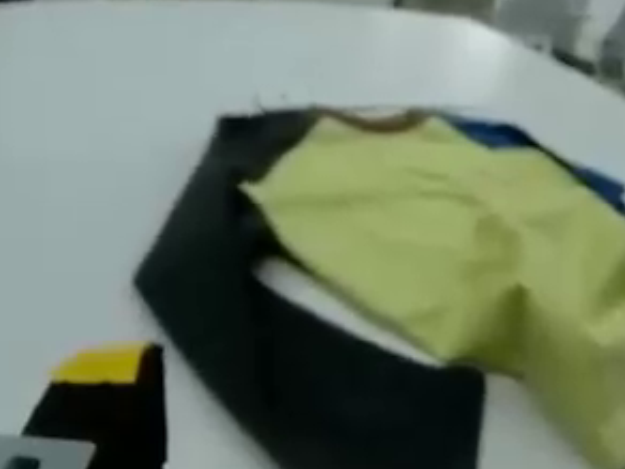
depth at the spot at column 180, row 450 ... 0.170 metres.
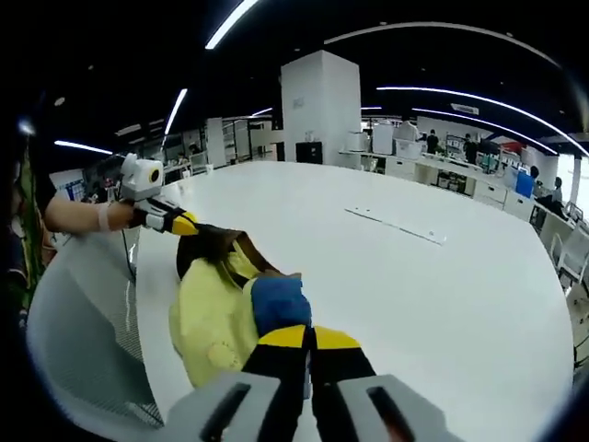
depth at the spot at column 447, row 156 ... 3.675 metres.
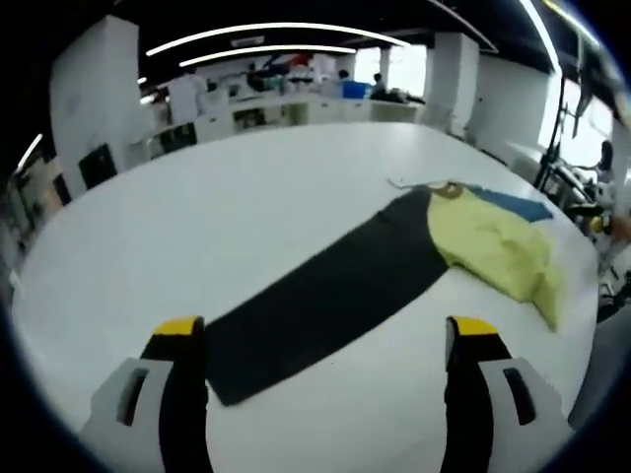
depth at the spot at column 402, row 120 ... 2.344 metres.
